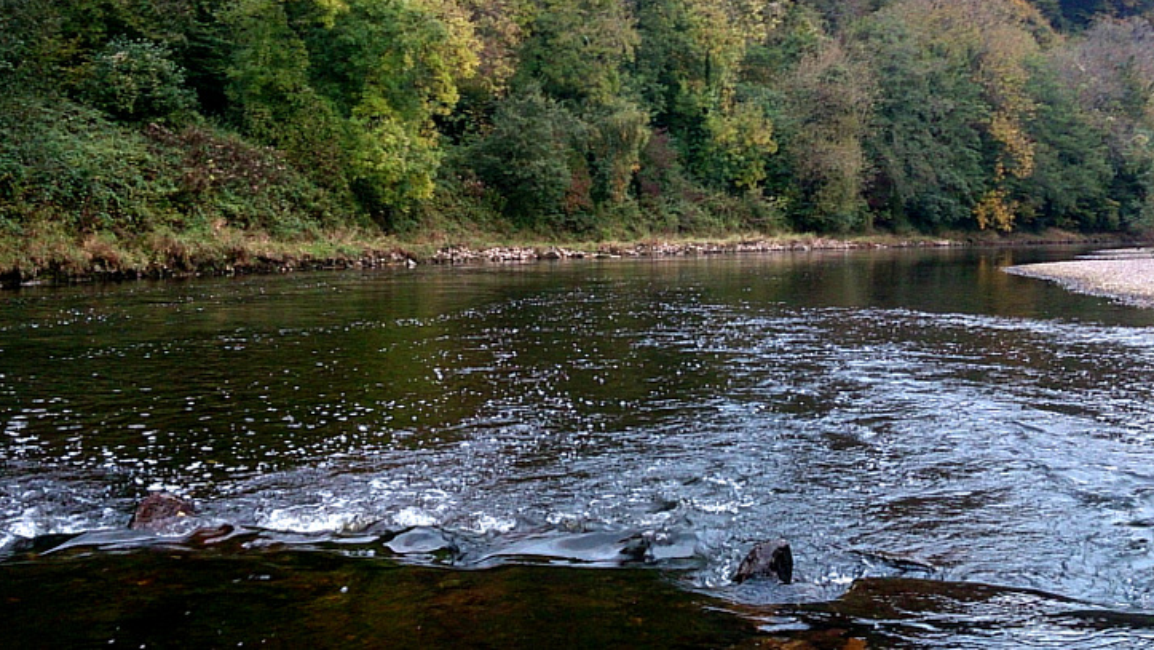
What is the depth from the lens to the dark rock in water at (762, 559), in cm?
605.5
